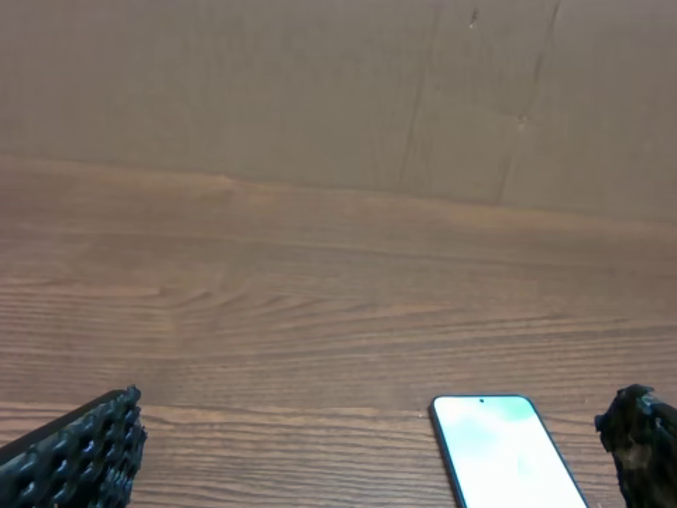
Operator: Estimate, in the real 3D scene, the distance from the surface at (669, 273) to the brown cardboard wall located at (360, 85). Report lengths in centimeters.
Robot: 44.0
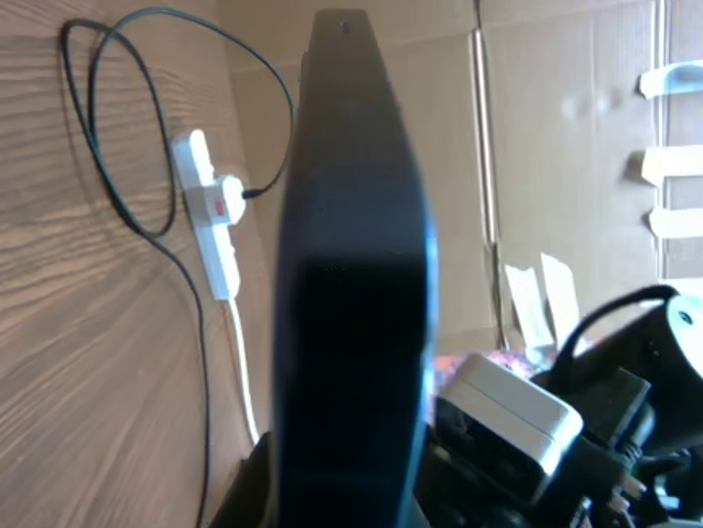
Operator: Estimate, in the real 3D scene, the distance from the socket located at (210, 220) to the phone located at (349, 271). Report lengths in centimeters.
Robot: 57.0
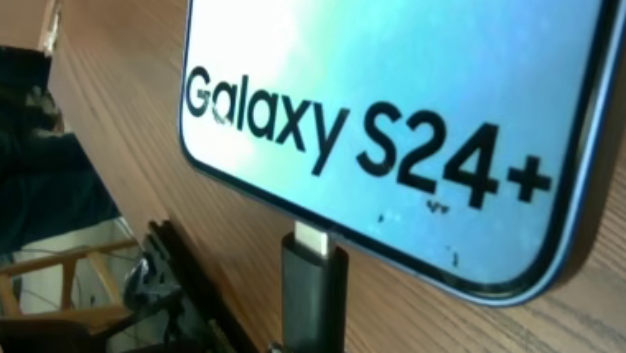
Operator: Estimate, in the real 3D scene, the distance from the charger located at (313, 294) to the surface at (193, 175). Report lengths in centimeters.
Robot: 38.4
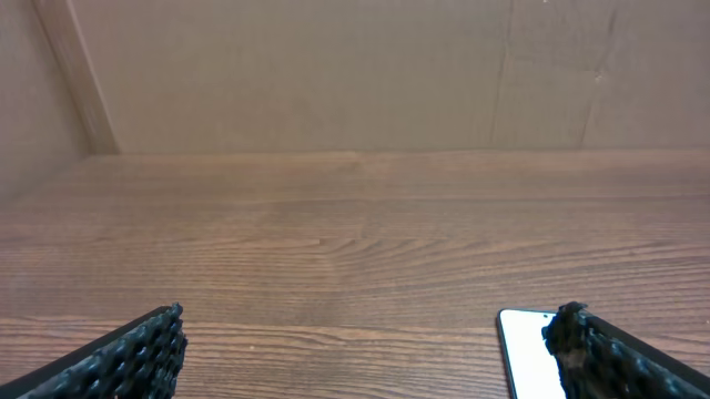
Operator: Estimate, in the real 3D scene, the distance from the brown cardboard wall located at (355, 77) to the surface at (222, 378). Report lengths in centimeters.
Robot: 45.6
